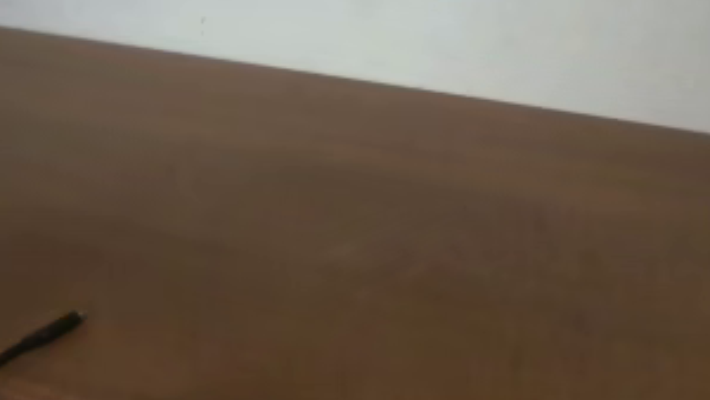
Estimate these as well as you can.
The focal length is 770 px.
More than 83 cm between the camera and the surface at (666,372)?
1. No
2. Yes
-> 1
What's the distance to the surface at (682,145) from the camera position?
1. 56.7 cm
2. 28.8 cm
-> 1
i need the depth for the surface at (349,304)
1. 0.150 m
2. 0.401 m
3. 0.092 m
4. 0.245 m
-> 2
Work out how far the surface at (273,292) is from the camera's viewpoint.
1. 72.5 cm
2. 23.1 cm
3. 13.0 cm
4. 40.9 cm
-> 4
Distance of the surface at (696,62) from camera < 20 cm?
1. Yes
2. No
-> 2
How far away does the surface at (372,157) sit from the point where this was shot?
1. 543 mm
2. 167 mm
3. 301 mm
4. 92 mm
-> 1
